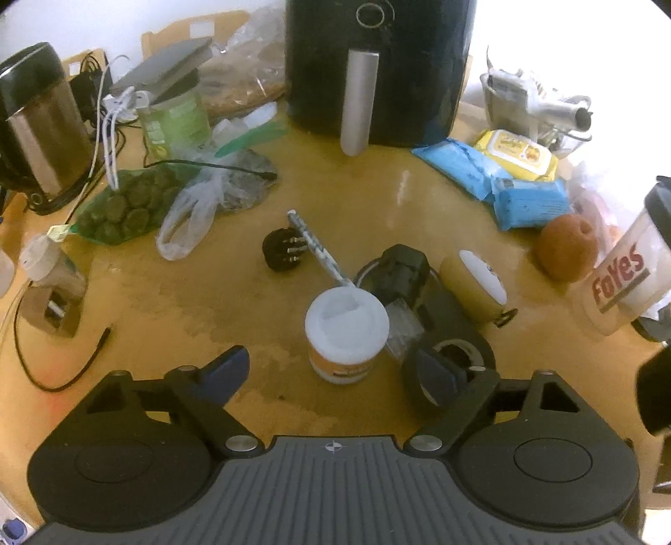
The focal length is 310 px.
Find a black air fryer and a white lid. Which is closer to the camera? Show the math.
Black air fryer: at (371, 80), depth ~ 27.8 cm
White lid: at (346, 320), depth ~ 19.7 cm
Compare the depths: 19.7 < 27.8
Closer: white lid
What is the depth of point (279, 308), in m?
0.267
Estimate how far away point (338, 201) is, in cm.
34.0
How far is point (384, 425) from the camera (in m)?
0.216
